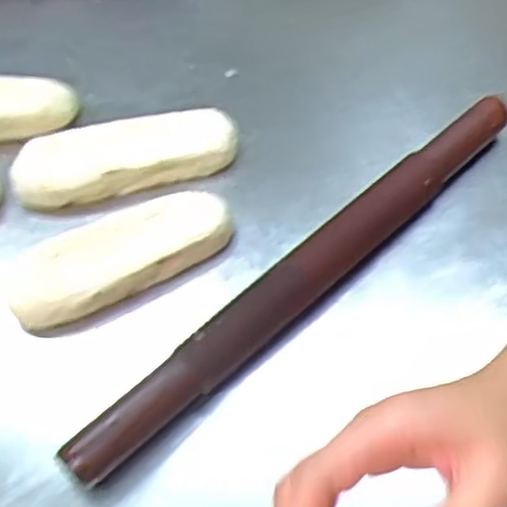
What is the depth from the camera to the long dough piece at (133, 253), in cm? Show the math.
Edges: (7, 305), (227, 206)
Physical size across the line of sight: about 16.0 cm
Apparent size = sqrt((227 - 7)^2 + (305 - 206)^2) = 241 px
Focal length: about 700 px
Distance from the camera = focal length * physical size / apparent size = 700 * 16.0 / 241 = 46.5 cm
